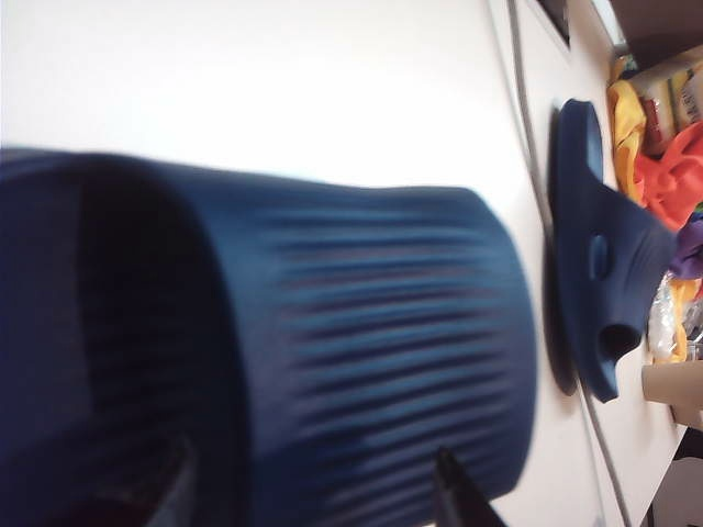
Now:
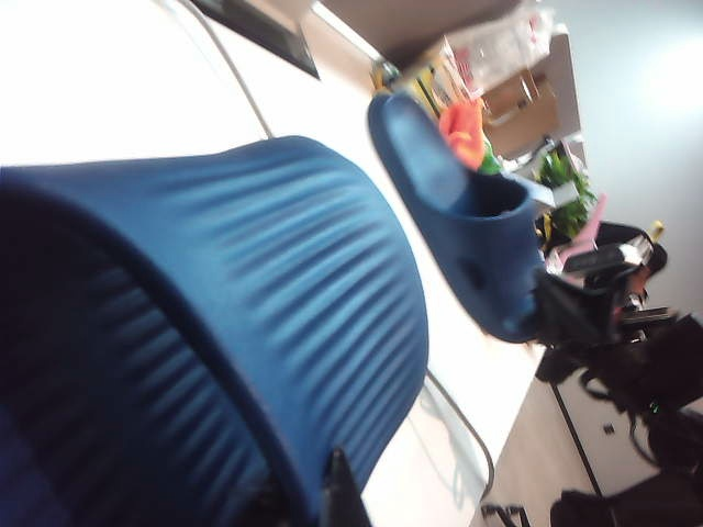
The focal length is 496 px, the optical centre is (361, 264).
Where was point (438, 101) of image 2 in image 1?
[683, 111]
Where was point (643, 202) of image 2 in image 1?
out of view
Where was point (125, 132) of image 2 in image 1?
[399, 40]
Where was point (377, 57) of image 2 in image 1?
[620, 46]
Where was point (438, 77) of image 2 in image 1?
[694, 83]
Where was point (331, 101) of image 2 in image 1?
[573, 77]
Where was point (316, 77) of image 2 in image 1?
[568, 46]
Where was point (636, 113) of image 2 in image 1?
out of view
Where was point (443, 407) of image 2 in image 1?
[598, 470]
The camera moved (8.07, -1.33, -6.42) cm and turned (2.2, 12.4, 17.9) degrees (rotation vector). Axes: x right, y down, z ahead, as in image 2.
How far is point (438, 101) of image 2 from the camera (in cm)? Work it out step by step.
In image 1: (683, 111)
Lens distortion: small
Corrected for the turn = (683, 111) rotated by (-2.2, -12.4, -17.9) degrees = (495, 79)
Parallax in x = 495 - 438 = 57 px
Pixels from centre = 495 - 361 = 134 px
Depth = (focal length · move right - pixels from centre · move ahead) / parallax = (496 · 8.07 - 134 · (-6.42)) / 57 = (4002.72 - (-860.28)) / 57 = 4863 / 57 = 85.3 cm
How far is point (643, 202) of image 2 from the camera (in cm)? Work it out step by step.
In image 1: out of view, so can't triangulate
Depth ≈ 308.0 cm
